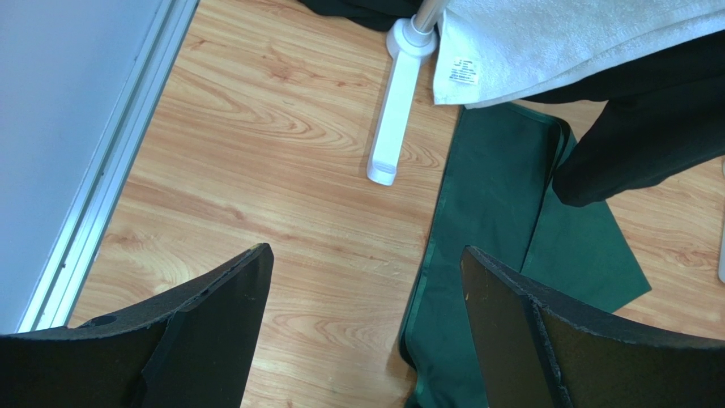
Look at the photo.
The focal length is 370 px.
| the pale towel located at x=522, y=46 side relative to gripper (left/right) | Right. |
| L/R offset from the jaws to the green napkin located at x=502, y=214 | Right: 6 inches. |
| the small white tag fingertip range | 13 inches. |
